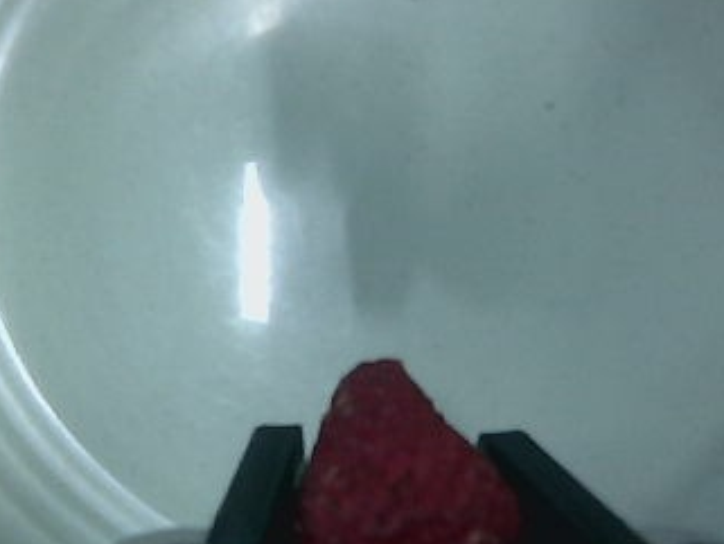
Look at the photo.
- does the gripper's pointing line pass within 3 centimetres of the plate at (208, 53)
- No.
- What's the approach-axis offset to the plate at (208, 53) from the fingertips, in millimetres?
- Roughly 20 millimetres.
